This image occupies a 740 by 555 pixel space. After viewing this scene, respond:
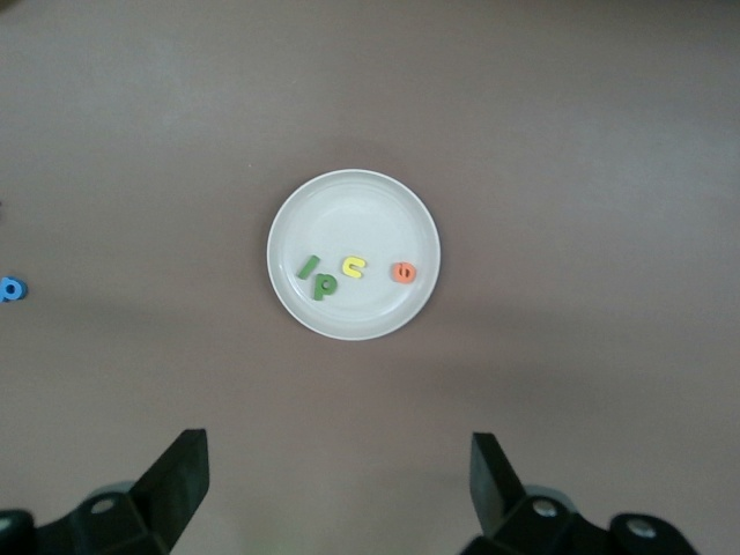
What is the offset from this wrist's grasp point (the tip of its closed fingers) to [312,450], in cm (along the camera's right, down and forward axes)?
(-6.8, 16.3, 41.8)

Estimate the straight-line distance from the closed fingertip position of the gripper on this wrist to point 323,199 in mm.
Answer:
383

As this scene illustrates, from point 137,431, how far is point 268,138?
40.8 cm

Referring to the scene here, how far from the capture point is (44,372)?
55.3 centimetres

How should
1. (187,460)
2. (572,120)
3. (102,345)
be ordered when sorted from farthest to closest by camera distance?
(102,345)
(572,120)
(187,460)

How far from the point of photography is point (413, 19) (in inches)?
19.18

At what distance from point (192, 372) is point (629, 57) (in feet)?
2.093

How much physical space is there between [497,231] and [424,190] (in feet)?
0.333

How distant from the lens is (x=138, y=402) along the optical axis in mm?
565

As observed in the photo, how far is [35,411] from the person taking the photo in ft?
1.846

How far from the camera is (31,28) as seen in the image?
47.9cm

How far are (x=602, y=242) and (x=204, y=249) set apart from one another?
0.481 m

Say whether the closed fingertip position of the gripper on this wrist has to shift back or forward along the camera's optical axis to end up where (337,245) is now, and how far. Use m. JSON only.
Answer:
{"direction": "forward", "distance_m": 0.364}

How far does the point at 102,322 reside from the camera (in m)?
0.543

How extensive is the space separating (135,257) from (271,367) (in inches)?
8.20

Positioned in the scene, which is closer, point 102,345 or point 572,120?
point 572,120

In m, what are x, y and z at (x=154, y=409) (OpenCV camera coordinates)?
(-0.279, 0.167, 0.567)

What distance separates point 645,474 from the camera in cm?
59.9

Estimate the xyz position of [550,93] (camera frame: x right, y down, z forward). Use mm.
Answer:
(203, -213, 507)

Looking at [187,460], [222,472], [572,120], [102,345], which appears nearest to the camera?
[187,460]

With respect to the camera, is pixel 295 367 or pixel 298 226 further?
pixel 295 367

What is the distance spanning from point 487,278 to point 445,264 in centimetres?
5.5

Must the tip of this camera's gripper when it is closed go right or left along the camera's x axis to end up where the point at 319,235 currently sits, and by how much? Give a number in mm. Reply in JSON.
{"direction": "left", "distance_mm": 51}

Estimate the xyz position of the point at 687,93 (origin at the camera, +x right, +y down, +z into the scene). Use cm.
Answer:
(36.3, -21.5, 51.1)

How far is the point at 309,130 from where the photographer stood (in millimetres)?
507

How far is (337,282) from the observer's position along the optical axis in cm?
53.6
